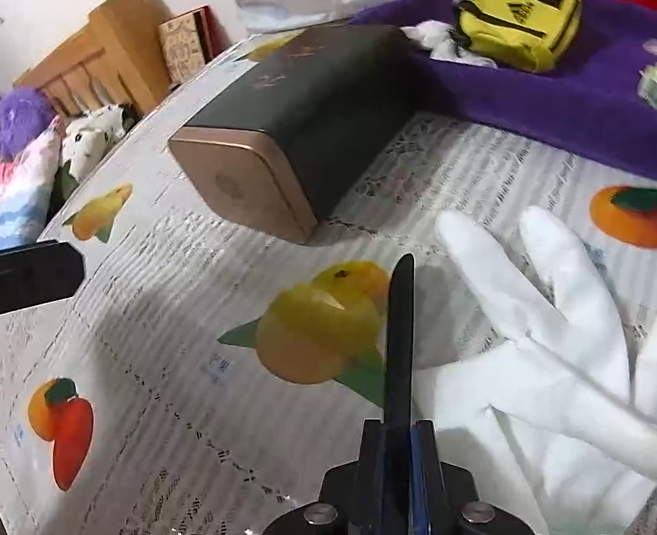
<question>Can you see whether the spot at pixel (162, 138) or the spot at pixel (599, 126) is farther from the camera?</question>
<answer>The spot at pixel (162, 138)</answer>
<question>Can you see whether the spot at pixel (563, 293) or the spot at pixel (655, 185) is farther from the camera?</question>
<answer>The spot at pixel (655, 185)</answer>
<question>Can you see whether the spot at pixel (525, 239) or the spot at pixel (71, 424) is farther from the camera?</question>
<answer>The spot at pixel (71, 424)</answer>
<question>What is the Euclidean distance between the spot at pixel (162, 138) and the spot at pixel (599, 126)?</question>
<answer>350 mm</answer>
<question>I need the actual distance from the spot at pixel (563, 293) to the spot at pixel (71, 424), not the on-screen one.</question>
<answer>253 mm</answer>
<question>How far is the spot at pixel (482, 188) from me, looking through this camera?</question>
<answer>192 mm</answer>
